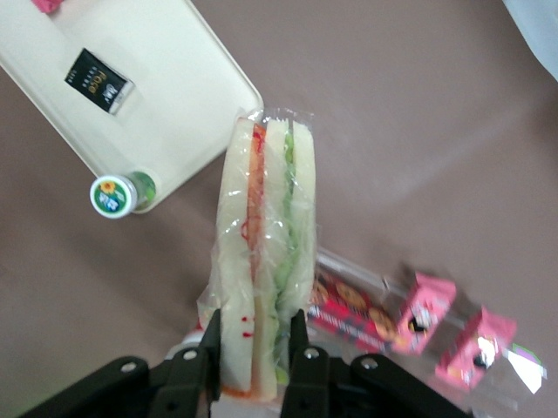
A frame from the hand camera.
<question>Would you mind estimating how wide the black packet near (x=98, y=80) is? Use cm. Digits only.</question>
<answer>4.9</answer>
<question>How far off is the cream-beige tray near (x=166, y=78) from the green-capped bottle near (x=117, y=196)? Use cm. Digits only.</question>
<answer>18.1</answer>
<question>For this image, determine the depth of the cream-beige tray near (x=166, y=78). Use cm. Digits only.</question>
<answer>47.2</answer>
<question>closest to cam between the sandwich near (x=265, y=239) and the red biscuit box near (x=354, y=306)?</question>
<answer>sandwich</answer>
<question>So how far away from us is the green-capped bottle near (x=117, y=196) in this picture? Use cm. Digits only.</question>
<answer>42.4</answer>
